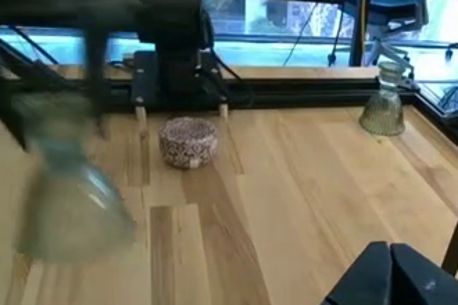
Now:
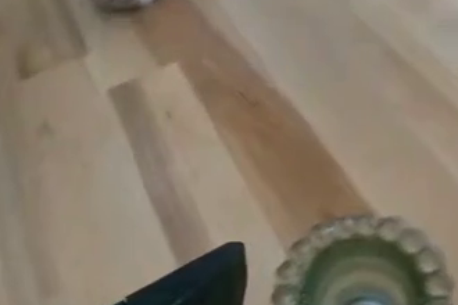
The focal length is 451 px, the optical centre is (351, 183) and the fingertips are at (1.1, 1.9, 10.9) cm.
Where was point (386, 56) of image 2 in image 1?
[320, 234]
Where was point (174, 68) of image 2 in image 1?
[194, 206]
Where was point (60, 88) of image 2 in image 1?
[125, 199]
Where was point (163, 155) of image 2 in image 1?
[167, 251]
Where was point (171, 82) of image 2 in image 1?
[189, 213]
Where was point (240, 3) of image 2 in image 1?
[247, 182]
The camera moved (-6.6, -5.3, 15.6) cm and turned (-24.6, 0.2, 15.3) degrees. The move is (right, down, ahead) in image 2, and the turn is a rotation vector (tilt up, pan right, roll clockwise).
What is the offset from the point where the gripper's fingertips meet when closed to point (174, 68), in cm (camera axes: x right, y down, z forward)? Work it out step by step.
Match in image 1: (194, 206)
Lens distortion: small, but the point shifts too little to triangulate reliably
Estimated depth ≈ 27.1 cm
Right of the camera ≈ -10.8 cm
Down from the camera ≈ -7.0 cm
Offset = (right, down, depth) - fingertips = (-10.8, -7.0, 27.1) - (1.1, 1.9, 10.9) = (-11.9, -8.9, 16.2) cm
Between the fingers? no
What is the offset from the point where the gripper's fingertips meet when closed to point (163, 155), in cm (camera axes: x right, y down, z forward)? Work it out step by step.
Match in image 1: (167, 251)
Lens distortion: small
Corrected for the turn = (167, 251) rotated by (24.6, -0.2, -15.3) degrees = (163, 104)
Disparity in y = 104 - 155 = -51 px
Pixels from centre = 104 - 183 = -79 px
Depth = (focal length * move down - pixels from centre * move ahead) / disparity = (451 * (-5.3) - (-79) * 15.6) / (-51) = (-2390.3 - (-1232.4)) / (-51) = -1157.9 / (-51) = 22.7 cm
Right of the camera = (x - centre x) * depth / focal length = (163 - 351) * 22.7 / 451 = -9.5 cm
Down from the camera = (y - centre y) * depth / focal length = (155 - 183) * 22.7 / 451 = -1.4 cm
Offset = (right, down, depth) - fingertips = (-9.5, -1.4, 22.7) - (1.1, 1.9, 10.9) = (-10.6, -3.3, 11.8) cm
Between the fingers? no
